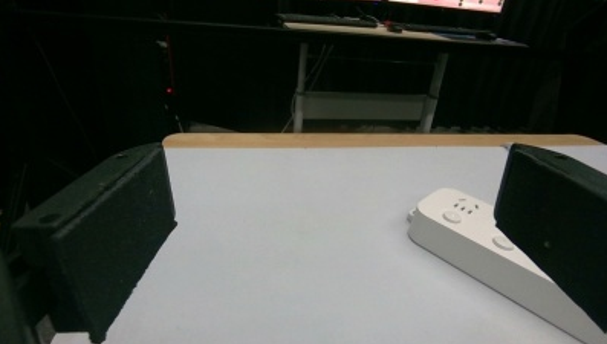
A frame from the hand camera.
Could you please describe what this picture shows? A white power strip lies on a pale tabletop between two dark gripper fingers, with a desk holding a lit screen in the dim background.
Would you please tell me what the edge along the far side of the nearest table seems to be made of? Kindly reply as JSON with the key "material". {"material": "wood"}
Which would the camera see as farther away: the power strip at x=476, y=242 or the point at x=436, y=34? My answer is the point at x=436, y=34.
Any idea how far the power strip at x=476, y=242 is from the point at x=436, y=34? Around 57.6 inches.
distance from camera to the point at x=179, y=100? Estimated at 80.9 inches.
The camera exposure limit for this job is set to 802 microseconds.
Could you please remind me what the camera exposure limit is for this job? The camera exposure limit is 802 microseconds.
